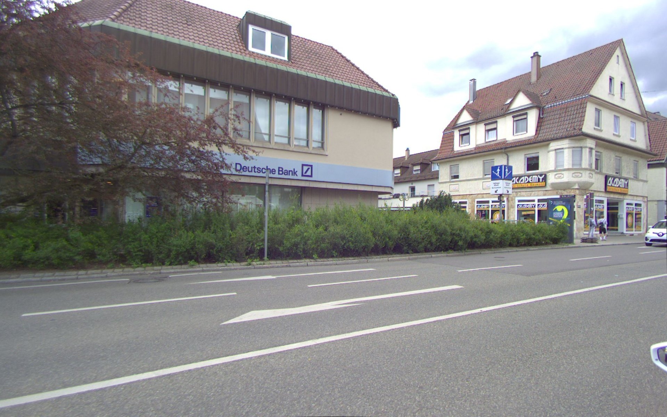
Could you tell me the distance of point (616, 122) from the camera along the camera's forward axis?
2844 centimetres

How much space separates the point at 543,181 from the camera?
26.6m

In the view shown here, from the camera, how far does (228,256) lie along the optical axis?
10141mm

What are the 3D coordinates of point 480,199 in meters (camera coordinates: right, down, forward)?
(15.65, -1.14, 36.90)

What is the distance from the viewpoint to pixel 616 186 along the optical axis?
92.2 ft

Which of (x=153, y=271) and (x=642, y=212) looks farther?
(x=642, y=212)

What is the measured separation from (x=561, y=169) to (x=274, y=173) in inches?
845

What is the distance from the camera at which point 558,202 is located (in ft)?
65.6

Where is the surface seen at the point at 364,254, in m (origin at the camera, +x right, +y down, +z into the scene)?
(1.01, 1.46, 11.93)

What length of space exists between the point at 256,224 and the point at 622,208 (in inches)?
1269

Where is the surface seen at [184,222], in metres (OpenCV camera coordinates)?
(-5.23, 0.38, 11.84)

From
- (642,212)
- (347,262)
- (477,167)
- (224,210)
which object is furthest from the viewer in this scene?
(642,212)

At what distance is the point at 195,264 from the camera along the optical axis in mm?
9268

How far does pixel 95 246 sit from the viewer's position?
9143 mm

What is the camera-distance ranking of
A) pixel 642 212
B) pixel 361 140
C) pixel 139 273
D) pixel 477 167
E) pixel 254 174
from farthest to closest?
1. pixel 642 212
2. pixel 477 167
3. pixel 361 140
4. pixel 254 174
5. pixel 139 273

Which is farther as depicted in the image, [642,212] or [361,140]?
[642,212]

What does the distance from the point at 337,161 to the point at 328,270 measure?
34.0ft

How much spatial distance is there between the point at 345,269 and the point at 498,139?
26326mm

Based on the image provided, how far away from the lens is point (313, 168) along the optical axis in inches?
688

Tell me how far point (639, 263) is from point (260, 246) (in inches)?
473

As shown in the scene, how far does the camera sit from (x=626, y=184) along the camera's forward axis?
2948 centimetres

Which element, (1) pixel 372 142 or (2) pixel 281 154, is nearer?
(2) pixel 281 154

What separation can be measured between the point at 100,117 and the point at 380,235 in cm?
959
